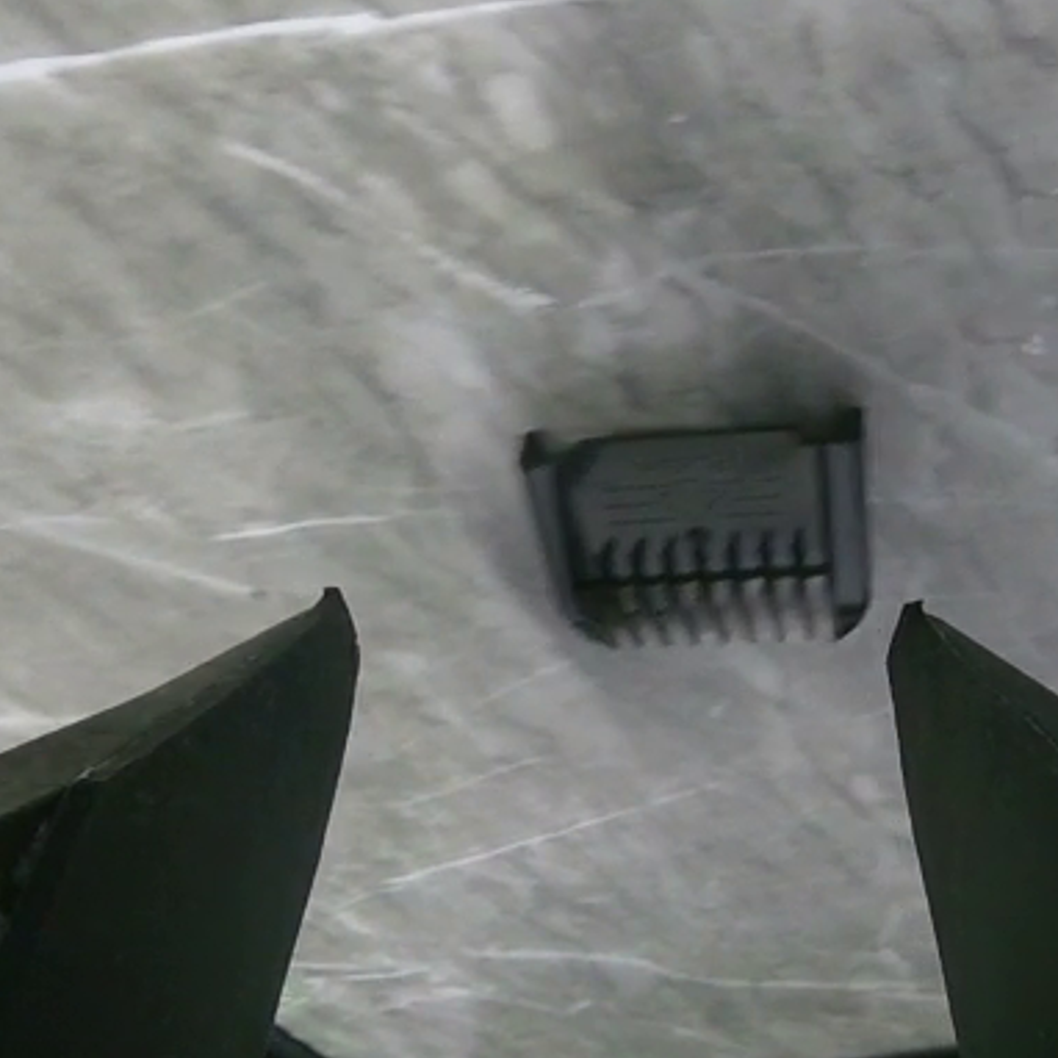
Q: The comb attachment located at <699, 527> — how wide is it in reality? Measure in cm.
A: Approx. 4.9 centimeters
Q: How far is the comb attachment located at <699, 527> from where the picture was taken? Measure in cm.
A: Approx. 16.3 centimeters
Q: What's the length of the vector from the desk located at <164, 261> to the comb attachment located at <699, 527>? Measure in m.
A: Approx. 0.084 meters
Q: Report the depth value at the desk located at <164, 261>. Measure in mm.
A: Approx. 150 millimeters
